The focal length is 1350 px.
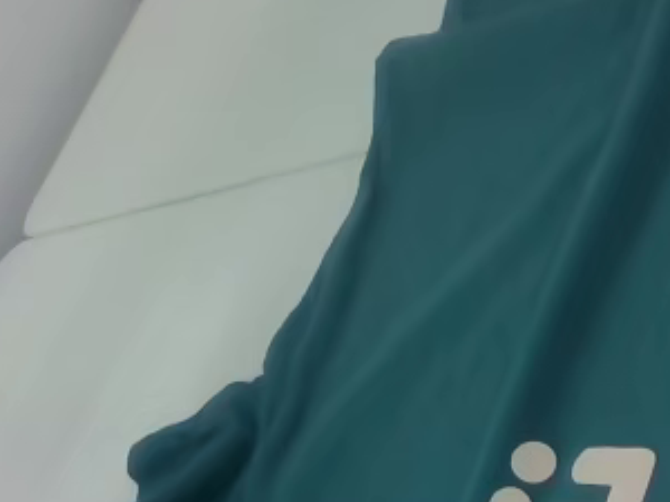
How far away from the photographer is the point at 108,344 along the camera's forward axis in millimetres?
689

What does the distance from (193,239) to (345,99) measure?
4.23 inches

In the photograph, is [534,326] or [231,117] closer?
[534,326]

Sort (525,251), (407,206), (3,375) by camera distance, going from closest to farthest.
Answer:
(525,251), (407,206), (3,375)

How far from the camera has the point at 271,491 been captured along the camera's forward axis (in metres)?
0.49

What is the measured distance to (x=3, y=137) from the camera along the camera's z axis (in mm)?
930

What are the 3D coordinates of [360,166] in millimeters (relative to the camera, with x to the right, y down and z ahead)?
(11, -38, 602)

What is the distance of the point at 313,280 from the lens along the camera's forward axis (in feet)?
1.88

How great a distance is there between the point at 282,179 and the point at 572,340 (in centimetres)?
26.1

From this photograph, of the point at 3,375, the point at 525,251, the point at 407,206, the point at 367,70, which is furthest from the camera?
the point at 3,375

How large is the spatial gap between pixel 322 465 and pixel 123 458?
0.513ft

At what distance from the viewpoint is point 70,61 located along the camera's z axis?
964 millimetres

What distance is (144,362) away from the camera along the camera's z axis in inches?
25.45

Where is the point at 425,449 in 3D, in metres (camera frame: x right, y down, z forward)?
(0.030, 0.066, 0.443)

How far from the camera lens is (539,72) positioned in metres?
0.53

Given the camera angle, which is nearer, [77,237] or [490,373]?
[490,373]

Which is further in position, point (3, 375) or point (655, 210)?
point (3, 375)

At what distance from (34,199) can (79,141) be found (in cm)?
4.8

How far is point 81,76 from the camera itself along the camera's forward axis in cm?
96.9

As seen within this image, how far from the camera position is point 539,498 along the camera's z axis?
393 mm

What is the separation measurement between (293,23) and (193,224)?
5.26 inches

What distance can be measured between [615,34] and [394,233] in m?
0.11

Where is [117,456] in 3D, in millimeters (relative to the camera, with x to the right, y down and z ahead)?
(-98, 93, 613)
